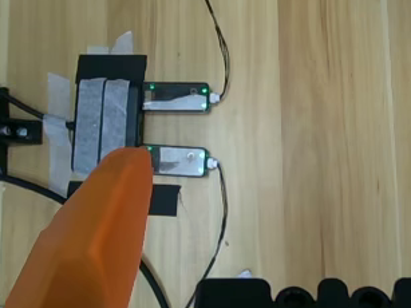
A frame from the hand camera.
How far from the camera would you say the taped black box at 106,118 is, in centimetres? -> 42.0 cm
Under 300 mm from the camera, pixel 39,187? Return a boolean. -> false
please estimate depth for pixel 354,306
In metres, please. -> 0.076 m
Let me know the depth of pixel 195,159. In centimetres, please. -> 41.7 cm
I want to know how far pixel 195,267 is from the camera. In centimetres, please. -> 42.2 cm
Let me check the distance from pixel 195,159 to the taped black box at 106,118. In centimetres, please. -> 7.6 cm
